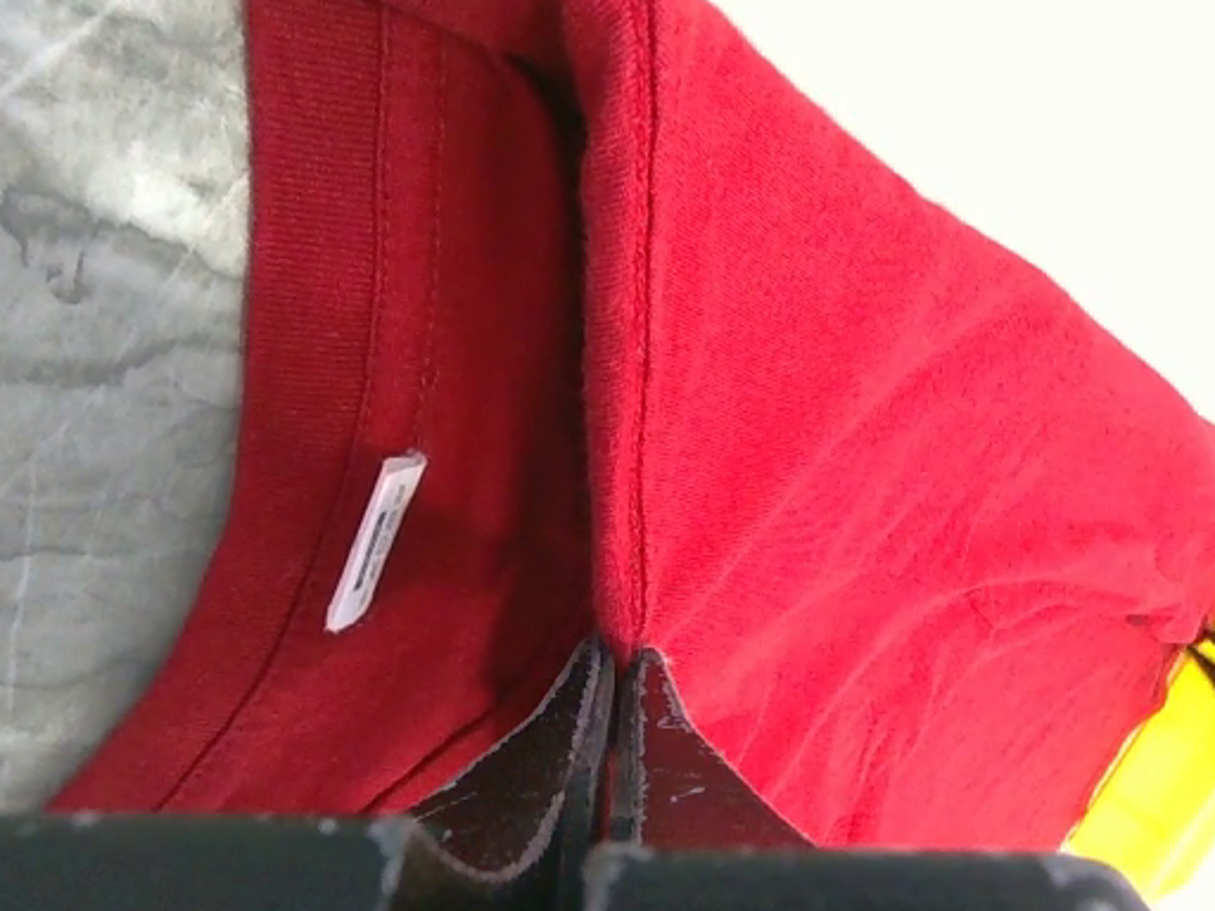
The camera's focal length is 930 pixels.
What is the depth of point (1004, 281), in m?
0.23
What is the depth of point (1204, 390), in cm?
40.9
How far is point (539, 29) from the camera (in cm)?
13.0
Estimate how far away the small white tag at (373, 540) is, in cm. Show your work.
Real size ≈ 3.1 cm
Endpoints: (338, 629), (408, 455)
Apparent size = √((408 - 338)² + (629 - 455)²) = 188 px
Depth = focal length × real size / apparent size = 930 × 3.1 / 188 = 15.3 cm
